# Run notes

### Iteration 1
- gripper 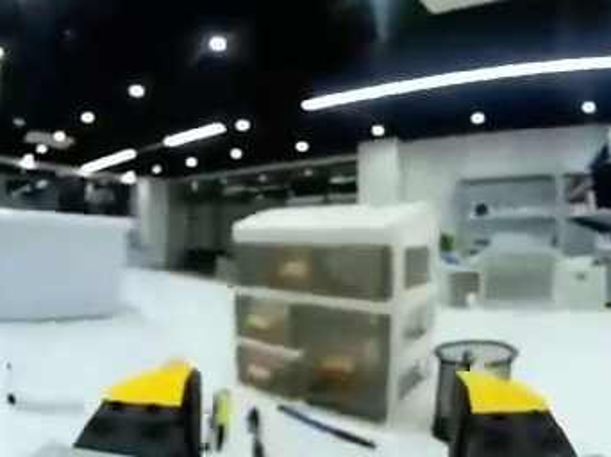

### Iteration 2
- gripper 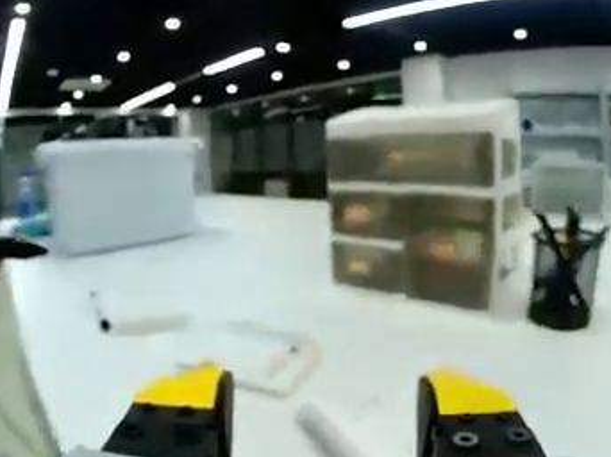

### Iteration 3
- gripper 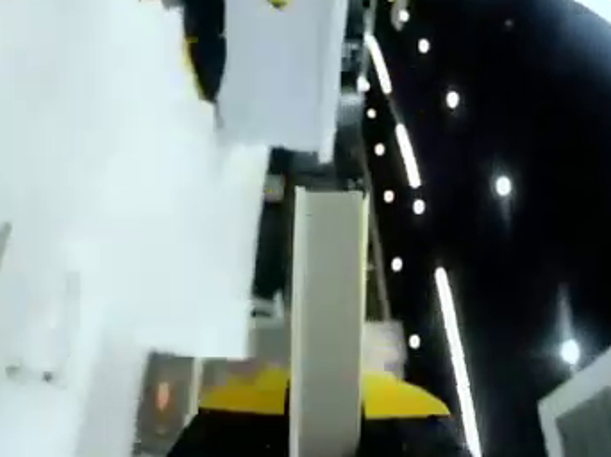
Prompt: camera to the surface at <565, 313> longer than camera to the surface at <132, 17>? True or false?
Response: true

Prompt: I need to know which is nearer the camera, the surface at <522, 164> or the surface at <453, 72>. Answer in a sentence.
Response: The closer one is the surface at <522, 164>.

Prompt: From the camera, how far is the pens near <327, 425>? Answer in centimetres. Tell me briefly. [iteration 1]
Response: Close to 38 centimeters.

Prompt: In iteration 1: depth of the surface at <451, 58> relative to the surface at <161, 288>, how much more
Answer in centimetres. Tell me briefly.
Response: Roughly 177 centimeters.

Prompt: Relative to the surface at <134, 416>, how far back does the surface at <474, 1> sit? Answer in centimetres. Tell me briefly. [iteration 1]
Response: Estimated 186 centimeters.

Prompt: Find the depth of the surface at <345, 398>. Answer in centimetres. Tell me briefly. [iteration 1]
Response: Looks like 40 centimeters.

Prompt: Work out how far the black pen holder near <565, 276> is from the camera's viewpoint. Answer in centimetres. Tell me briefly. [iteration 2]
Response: 32 centimeters from the camera.

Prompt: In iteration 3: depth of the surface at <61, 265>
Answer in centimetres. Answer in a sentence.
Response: I'd say 26 centimeters.

